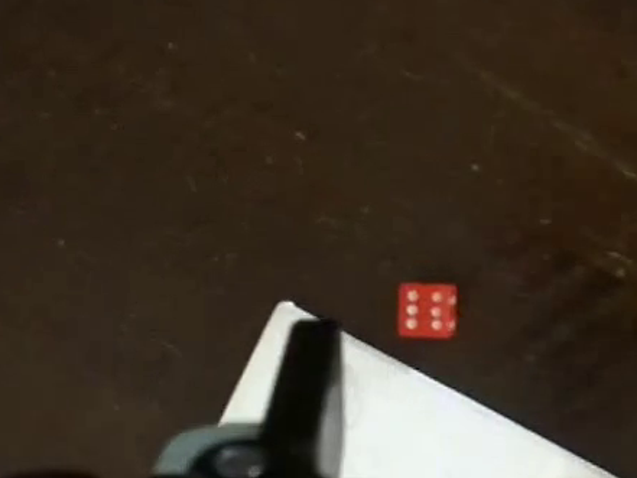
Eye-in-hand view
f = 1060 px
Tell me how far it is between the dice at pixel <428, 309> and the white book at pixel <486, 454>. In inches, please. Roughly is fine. 2 inches
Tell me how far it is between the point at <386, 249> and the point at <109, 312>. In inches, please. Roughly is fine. 4 inches
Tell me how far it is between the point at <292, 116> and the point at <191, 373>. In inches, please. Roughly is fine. 3 inches
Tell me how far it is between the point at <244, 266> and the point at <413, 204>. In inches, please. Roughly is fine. 2 inches
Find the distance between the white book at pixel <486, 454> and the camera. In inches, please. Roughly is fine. 12 inches
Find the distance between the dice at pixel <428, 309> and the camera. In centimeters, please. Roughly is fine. 30 centimeters
